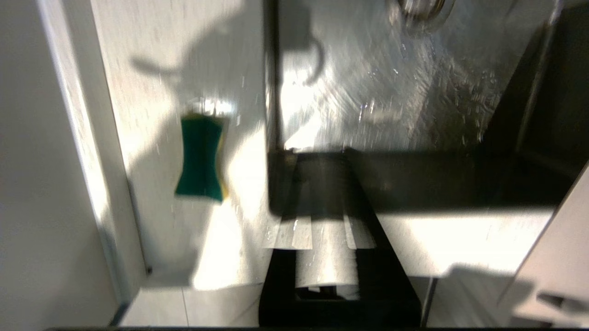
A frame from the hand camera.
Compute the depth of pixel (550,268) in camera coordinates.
456 millimeters

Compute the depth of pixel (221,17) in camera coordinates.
301 millimeters

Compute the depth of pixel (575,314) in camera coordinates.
467 millimeters

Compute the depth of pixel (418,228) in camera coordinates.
415 millimeters

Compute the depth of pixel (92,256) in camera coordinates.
309 millimeters

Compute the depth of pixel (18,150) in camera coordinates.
229 millimeters

